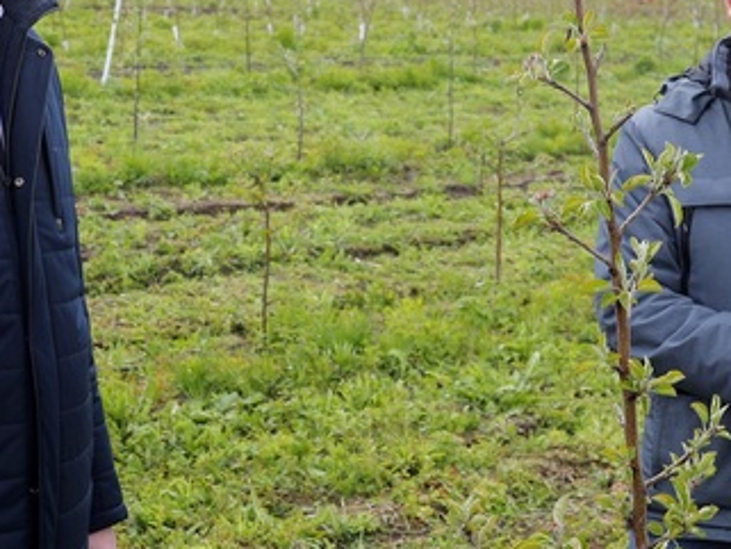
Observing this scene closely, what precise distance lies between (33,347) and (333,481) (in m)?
3.44

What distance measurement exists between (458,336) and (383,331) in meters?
0.42

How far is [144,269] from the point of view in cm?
769

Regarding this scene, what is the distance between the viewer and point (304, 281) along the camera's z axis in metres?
7.72

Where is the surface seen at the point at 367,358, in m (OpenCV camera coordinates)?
(0.01, 0.45, 6.37)

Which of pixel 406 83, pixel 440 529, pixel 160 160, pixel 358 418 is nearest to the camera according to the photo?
pixel 440 529

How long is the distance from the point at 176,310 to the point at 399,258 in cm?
188

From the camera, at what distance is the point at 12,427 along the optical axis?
6.04ft

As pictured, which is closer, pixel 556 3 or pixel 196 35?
pixel 196 35

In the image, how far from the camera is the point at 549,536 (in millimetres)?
1528

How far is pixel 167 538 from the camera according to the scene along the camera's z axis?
183 inches

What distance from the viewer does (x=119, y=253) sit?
7913 mm

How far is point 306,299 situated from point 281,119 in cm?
588

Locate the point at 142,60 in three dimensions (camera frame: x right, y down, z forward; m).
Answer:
(-3.20, -3.07, 16.85)

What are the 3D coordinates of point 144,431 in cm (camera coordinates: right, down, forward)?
(-100, 71, 537)

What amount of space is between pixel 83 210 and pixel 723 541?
23.2 ft

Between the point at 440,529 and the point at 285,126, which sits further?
the point at 285,126

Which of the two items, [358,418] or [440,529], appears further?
[358,418]

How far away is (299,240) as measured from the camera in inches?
334

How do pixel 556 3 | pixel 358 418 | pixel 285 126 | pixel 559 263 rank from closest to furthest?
pixel 358 418 < pixel 559 263 < pixel 285 126 < pixel 556 3

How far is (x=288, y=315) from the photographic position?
6.72m

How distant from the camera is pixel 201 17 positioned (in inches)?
930

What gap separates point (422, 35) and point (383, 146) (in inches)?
426
